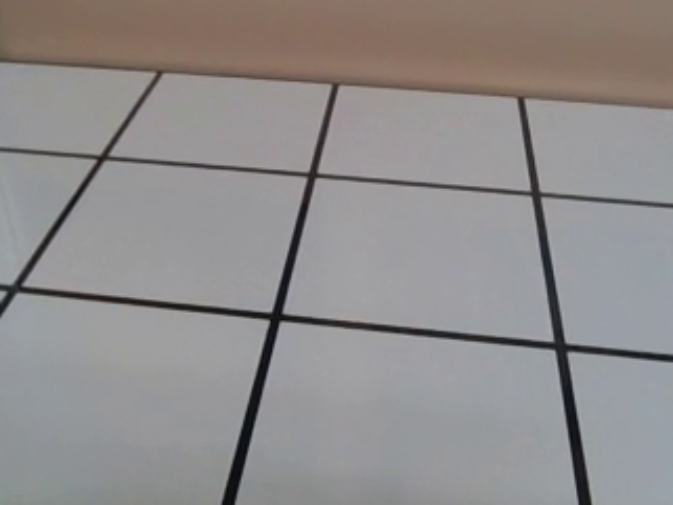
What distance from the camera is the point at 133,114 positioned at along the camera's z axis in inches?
16.73

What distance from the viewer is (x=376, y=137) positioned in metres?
0.413

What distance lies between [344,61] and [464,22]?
0.234 feet

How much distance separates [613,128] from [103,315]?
273mm

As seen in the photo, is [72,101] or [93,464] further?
[72,101]

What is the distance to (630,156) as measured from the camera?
40.4cm

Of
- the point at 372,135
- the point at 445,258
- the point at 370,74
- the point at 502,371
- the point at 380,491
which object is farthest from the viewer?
the point at 370,74

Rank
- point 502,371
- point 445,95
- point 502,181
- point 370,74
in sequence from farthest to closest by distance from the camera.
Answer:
point 370,74 → point 445,95 → point 502,181 → point 502,371

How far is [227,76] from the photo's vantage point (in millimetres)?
498

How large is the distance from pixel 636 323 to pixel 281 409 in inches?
5.26

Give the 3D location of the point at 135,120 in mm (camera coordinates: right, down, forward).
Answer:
(-103, -68, 421)

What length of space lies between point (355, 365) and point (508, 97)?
0.227 metres

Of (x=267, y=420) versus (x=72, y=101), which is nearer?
(x=267, y=420)

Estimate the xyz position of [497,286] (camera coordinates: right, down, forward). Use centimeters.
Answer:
(6.1, 1.3, 31.9)

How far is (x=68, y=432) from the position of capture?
25.2 cm

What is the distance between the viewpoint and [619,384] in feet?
0.914

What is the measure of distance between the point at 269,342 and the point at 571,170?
0.181 metres

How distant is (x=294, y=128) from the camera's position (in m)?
0.417

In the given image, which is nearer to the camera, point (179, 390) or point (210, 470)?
point (210, 470)

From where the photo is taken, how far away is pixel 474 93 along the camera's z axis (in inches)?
19.22

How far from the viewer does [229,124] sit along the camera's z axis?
0.419m

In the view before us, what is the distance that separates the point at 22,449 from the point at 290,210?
0.156 meters

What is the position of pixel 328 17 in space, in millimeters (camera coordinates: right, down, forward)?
(-5, -134, 473)
